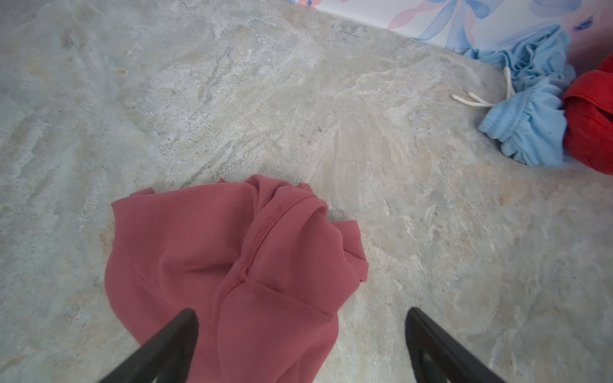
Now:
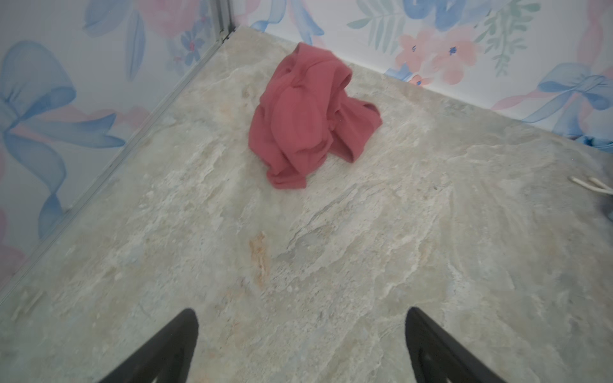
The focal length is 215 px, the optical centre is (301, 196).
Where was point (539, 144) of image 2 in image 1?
[428, 64]
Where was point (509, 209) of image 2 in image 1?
[392, 138]
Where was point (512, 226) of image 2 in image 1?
[394, 155]
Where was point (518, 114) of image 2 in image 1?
[414, 32]
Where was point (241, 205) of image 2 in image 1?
[82, 195]
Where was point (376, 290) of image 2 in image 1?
hidden
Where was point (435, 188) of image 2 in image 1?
[320, 130]
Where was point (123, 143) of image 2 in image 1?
out of view
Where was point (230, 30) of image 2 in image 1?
out of view
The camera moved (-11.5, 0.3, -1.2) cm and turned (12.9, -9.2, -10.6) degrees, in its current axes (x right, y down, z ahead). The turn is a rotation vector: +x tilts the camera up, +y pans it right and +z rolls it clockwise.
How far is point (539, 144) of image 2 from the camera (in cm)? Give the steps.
Match in image 1: (428, 64)
Lens distortion: small, but non-square pixels can throw off triangulation
Depth ~ 40.3 cm
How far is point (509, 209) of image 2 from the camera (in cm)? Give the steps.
Match in image 1: (392, 138)
Lens distortion: small
With the camera's turn undone = (392, 138) rotated by (-12.9, 9.2, 10.6) degrees = (438, 207)
Disparity in x = 438 - 509 = -71 px
Pixels from centre = 438 - 301 = 137 px
Depth = (focal length * move right - pixels from centre * move ahead) / disparity = (215 * (-11.5) - 137 * (-1.2)) / (-71) = (-2472.5 - (-164.4)) / (-71) = -2308.1 / (-71) = 32.5 cm
